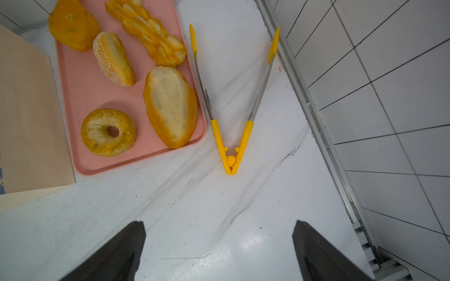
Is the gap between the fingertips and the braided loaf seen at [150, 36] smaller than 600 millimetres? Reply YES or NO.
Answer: YES
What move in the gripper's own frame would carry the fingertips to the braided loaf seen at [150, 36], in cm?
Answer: The gripper should go 14.5 centimetres to the left, 12.3 centimetres up and 32.0 centimetres forward.
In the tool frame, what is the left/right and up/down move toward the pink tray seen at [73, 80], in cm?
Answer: The in-plane displacement from the gripper axis to the pink tray seen at [73, 80] amounts to 31.6 centimetres to the left and 4.5 centimetres up.
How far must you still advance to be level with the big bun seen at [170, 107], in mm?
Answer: About 200 millimetres, forward only.
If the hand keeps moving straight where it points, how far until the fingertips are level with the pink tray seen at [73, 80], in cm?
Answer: Around 29.1 centimetres to go.
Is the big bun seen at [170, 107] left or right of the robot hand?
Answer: Left!
